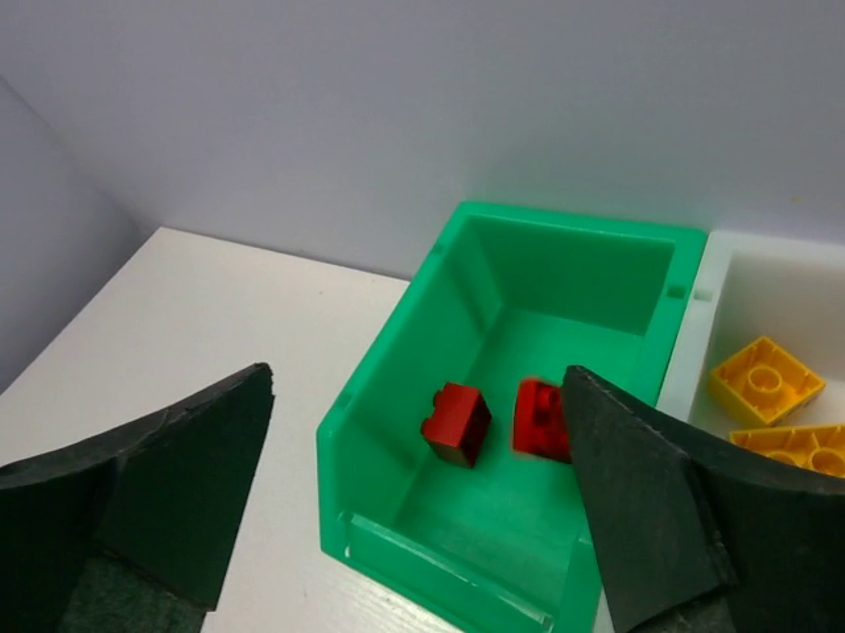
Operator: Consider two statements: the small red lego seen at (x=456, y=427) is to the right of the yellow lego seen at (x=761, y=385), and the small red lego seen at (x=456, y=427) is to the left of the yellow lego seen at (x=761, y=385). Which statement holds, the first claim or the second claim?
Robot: the second claim
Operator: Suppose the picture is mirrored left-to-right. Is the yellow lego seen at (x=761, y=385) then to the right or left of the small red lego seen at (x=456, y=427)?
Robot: left
